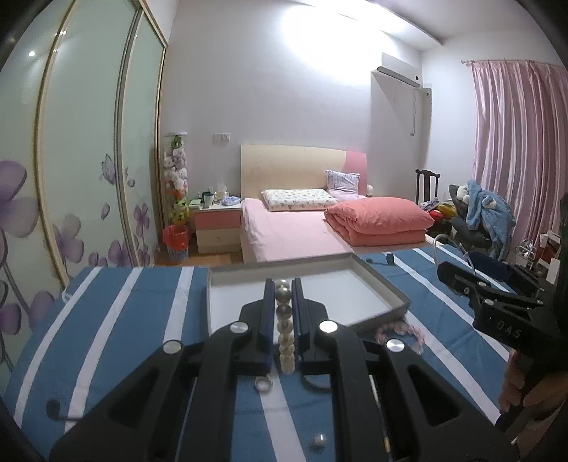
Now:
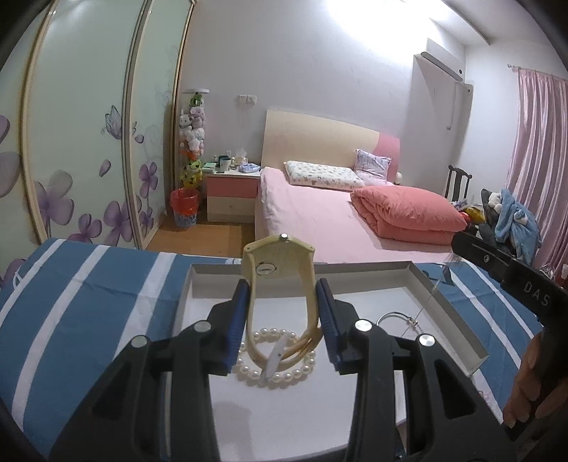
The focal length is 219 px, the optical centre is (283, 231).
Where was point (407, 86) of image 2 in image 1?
[368, 102]
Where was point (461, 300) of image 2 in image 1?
[400, 275]
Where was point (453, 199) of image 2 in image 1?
[425, 200]
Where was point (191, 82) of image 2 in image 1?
[170, 126]
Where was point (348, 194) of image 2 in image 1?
[322, 213]
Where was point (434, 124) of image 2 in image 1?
[397, 133]
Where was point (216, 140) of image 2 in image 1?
[197, 178]
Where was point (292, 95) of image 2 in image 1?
[262, 129]
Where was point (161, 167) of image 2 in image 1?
[151, 207]
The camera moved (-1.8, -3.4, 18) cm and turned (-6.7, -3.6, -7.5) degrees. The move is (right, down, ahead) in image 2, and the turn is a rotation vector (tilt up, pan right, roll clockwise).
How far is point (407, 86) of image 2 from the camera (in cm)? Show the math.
Match in image 1: (368, 102)
Lens distortion: too large to triangulate
Depth ~ 176.8 cm
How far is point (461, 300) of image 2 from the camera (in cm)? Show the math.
Match in image 1: (400, 275)
Lens distortion: too large to triangulate
Depth ~ 27.4 cm
